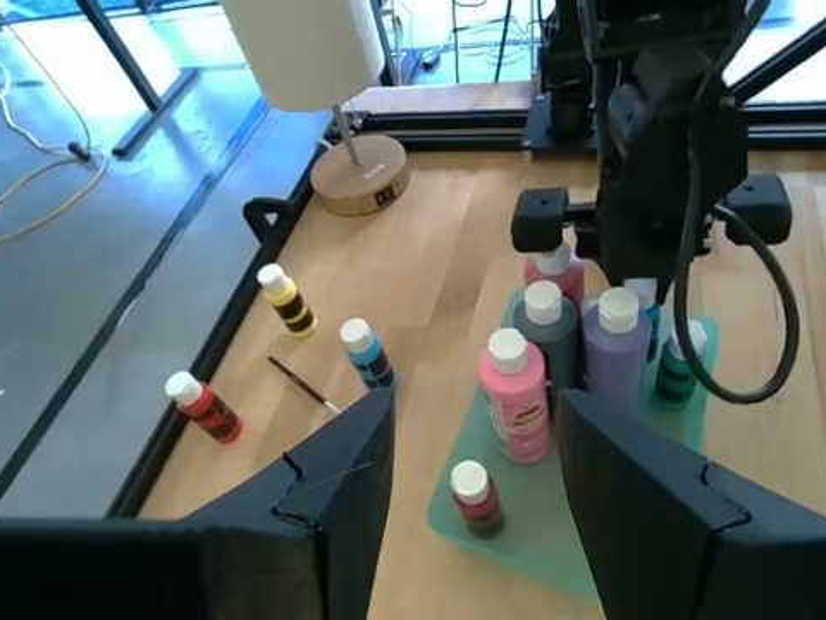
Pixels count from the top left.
required lateral move for the pink bottle located at [511, 362]: Right
required lateral move for the purple bottle located at [615, 321]: Right
jaw tip to the small brown bottle located at [470, 481] distance: 31.7 cm
